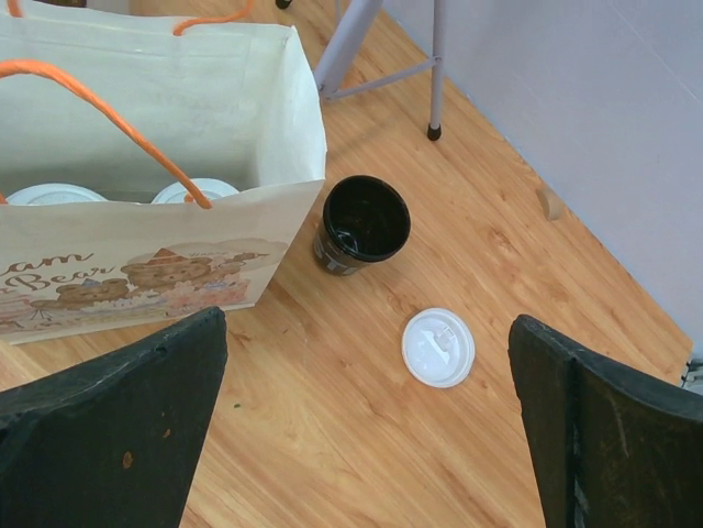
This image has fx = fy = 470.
(1) Looking at this photo, would you say the spot at pixel (169, 431) is nearer to the camera than the spot at pixel (582, 151)?
1) No 2) Yes
Solution: 2)
(2) How far does the spot at pixel (307, 304) lie from the point of view of this shot?
1) 14 in 2) 21 in
Solution: 2)
(3) Which is closer to the camera if you compare the spot at pixel (637, 307) and the spot at pixel (29, 120)?
1) the spot at pixel (637, 307) 2) the spot at pixel (29, 120)
Solution: 2)
(4) From this vantage point, how far off is the spot at pixel (567, 307)?
1) 15 in 2) 26 in
Solution: 2)
(5) what is distance of the spot at pixel (586, 208) to the camera
1) 28 in 2) 54 in
Solution: 1)
